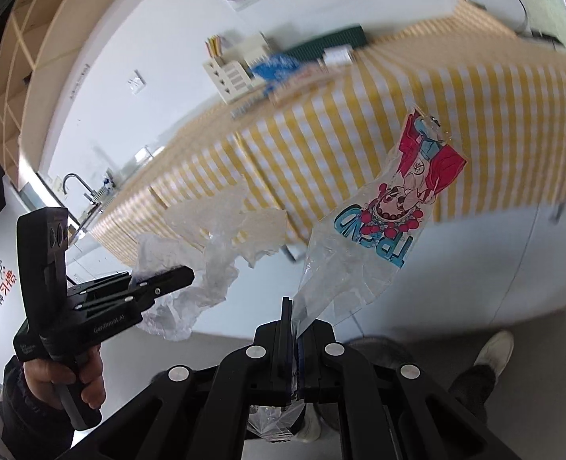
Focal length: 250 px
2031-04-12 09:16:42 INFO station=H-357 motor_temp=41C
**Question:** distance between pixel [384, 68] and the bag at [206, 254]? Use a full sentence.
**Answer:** In the real scene, pixel [384, 68] and the bag at [206, 254] are separated by 28 cm, point to point.

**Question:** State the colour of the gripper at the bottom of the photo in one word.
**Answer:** Black

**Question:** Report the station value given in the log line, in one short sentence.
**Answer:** The station is H-357.

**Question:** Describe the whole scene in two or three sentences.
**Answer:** A black gripper reaches in from the bottom of the view, with a clear plastic bag bearing a colourful cartoon print at its tips. On the left, a hand holds another black gripper near a second crumpled translucent bag. Behind them is a long surface draped in yellow and white striped cloth, with a few items on top and a tap further back.

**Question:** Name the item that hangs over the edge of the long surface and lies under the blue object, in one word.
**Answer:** Tablecloth

